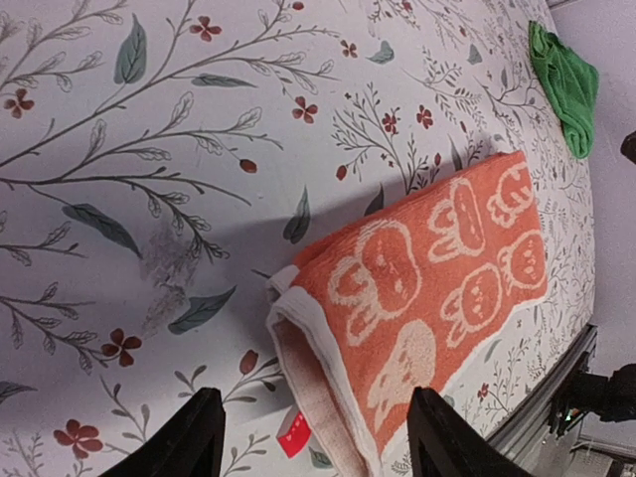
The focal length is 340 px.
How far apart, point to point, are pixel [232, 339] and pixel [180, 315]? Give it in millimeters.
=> Best guess: 25 mm.
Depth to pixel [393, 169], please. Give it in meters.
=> Depth: 0.19 m.
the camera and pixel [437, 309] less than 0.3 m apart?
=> yes
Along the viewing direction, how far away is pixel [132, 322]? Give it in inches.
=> About 4 in.
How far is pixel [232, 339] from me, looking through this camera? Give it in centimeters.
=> 13 cm or so.
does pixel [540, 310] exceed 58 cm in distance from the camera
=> no
